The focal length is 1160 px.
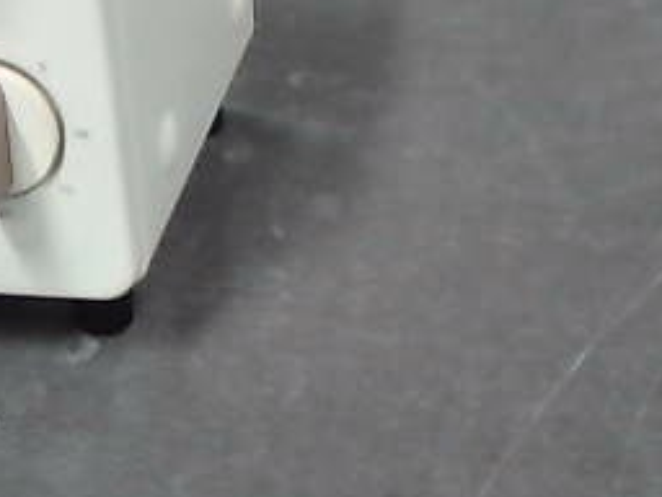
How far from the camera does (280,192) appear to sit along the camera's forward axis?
441mm

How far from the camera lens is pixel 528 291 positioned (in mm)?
385

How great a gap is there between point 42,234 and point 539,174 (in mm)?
211

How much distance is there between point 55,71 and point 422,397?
134 mm

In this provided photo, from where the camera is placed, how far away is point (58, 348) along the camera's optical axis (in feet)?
1.163

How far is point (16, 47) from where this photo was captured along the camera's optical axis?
29.1 centimetres

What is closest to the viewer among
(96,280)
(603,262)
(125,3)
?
(125,3)

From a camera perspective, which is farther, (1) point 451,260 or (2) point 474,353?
(1) point 451,260

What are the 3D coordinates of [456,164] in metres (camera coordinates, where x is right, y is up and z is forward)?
(0.050, 0.033, 0.463)

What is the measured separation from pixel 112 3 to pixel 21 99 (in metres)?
0.033

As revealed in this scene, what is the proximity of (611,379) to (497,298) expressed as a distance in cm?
5.2

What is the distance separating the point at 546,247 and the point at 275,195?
0.341 ft

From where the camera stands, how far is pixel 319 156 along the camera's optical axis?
46.7cm

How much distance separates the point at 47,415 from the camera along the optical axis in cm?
32.7

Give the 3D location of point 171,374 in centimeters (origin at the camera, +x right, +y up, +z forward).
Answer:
(-4.7, -3.7, 34.4)

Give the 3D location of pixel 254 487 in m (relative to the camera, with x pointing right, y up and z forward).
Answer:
(-0.020, -0.063, 0.302)

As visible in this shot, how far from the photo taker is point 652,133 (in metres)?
0.488

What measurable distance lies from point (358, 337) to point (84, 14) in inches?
5.14

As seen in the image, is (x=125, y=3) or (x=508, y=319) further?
(x=508, y=319)

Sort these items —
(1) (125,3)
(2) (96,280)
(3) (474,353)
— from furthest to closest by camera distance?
(3) (474,353) > (2) (96,280) > (1) (125,3)

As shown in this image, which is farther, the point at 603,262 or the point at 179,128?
the point at 603,262

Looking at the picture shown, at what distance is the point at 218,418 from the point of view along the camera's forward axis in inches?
12.88

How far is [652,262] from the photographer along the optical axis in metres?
0.400
